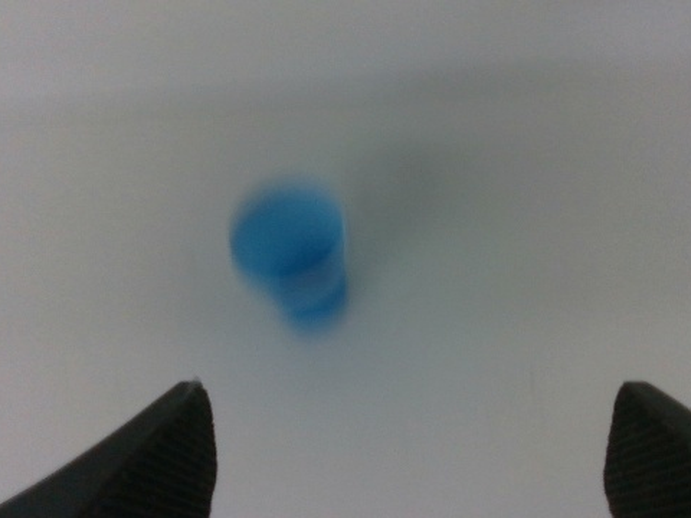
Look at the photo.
**Question:** Quick one: depth of point 510,190?
**Answer:** Approx. 0.464 m

**Question:** Compare the depth of point 510,417 and point 26,184; which is closer to the camera?
**Answer:** Point 510,417

**Question:** Range to point 369,225?
**Answer:** Approx. 0.466 m

